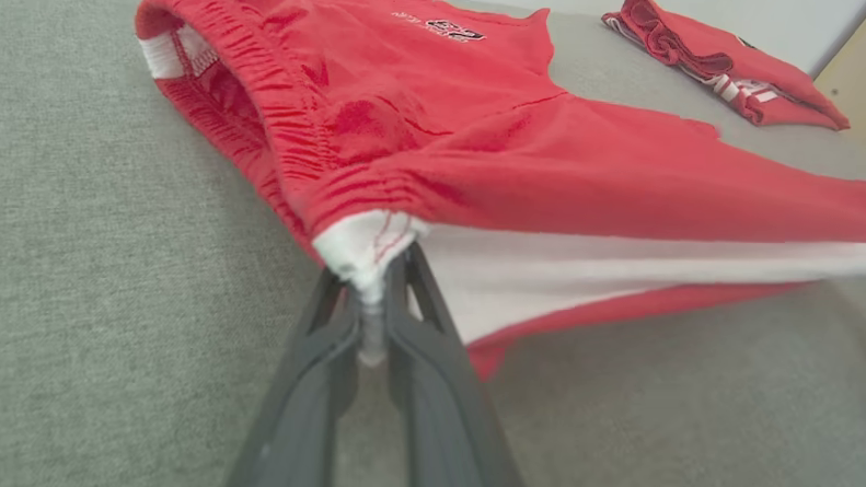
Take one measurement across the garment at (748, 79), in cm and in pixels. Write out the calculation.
Real span ≈ 21.6 cm
Edge pixels: (624, 5), (828, 127)
Span in pixels = √((828 - 624)² + (127 - 5)²) = 238 px
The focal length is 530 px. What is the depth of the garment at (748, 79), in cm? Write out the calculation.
Distance = focal length × real span / span in pixels = 530 × 21.6 / 238 = 48.1 cm
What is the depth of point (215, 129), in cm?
20.9
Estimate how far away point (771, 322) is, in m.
0.244
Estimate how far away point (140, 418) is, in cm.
13.7
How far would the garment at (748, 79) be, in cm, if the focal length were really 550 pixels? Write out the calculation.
Distance = focal length × real span / span in pixels = 550 × 21.6 / 238 = 49.9 cm
